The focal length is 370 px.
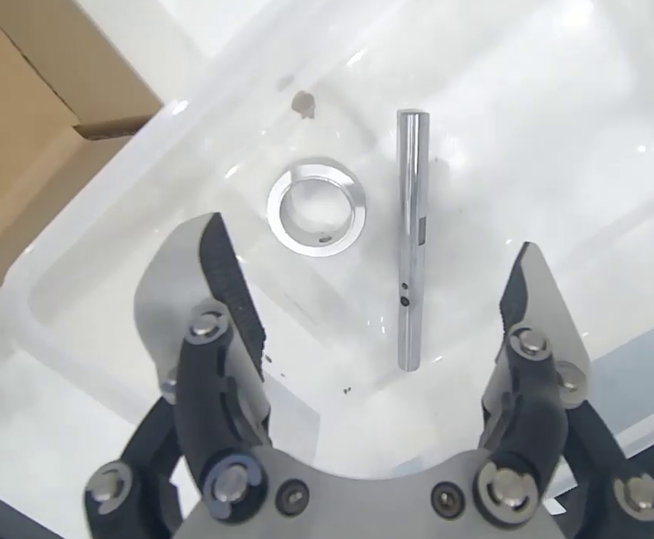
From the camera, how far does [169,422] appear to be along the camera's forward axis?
0.090 metres

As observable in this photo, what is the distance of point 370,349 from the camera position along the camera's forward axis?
0.780 feet

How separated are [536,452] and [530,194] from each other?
0.521 feet

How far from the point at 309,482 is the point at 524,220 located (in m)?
0.184

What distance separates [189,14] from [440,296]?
19.3 centimetres

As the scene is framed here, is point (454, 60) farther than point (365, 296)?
No

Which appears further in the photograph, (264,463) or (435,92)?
(435,92)

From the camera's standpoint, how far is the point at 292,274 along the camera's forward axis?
0.216 metres

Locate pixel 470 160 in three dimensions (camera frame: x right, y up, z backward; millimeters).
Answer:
(74, 56, -181)

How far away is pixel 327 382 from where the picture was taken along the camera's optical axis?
250 millimetres

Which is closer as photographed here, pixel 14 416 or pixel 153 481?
pixel 153 481

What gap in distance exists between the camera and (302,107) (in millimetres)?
174

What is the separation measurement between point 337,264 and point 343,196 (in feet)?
0.132

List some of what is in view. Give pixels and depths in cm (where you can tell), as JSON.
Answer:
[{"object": "clear tray", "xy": [599, 84]}, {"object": "metal ring", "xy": [318, 207]}, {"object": "slim steel rod", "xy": [411, 239], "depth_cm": 19.6}]

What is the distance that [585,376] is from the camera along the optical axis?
3.15 inches

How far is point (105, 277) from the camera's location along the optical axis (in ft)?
0.732

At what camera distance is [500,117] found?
17.1cm

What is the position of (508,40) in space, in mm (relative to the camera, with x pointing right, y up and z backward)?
(84, 106, -154)
